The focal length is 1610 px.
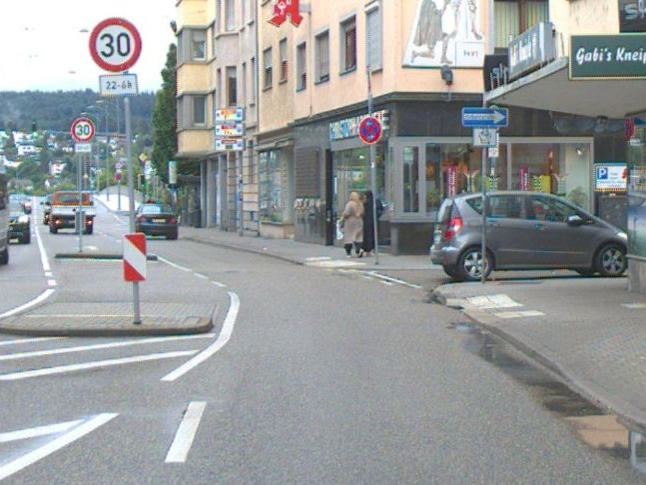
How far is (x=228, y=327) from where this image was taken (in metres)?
19.4

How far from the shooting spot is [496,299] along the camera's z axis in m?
24.0

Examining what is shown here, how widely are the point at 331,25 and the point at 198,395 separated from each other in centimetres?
3628

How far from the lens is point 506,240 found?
96.4ft

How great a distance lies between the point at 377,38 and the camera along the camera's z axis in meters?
41.6

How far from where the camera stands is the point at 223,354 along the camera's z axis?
16.0 meters

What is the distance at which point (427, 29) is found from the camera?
3973 centimetres

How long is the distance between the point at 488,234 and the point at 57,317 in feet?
32.8

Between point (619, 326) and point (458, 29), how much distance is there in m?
22.7

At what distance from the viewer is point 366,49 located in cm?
4299

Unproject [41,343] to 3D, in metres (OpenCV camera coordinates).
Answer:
(-2.93, 1.00, 17.12)

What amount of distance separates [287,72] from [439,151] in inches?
716

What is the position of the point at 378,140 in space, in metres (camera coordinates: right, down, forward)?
(1.29, -2.23, 37.12)

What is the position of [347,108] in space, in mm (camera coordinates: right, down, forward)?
(726, -3636, 45946)

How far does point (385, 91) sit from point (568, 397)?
2838cm

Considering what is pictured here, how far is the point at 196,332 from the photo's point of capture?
18.0 m

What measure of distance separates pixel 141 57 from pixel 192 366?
446 centimetres

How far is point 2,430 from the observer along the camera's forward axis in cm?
1092
